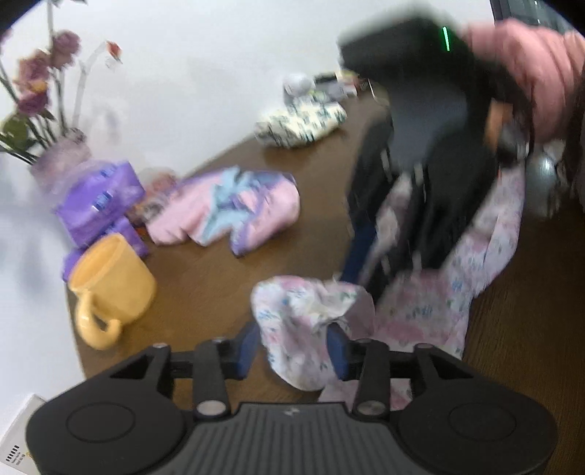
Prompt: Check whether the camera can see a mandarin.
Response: No

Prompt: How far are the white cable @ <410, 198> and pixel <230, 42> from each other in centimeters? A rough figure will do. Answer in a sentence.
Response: I can't tell, because I don't see any white cable.

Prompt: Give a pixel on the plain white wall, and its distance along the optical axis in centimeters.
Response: <190, 55>, 50 cm

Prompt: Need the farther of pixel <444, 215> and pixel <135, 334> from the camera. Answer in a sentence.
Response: Of pixel <444, 215> and pixel <135, 334>, the more distant from the viewpoint is pixel <135, 334>.

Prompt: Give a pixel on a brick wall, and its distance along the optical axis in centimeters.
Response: I can't see the brick wall here.

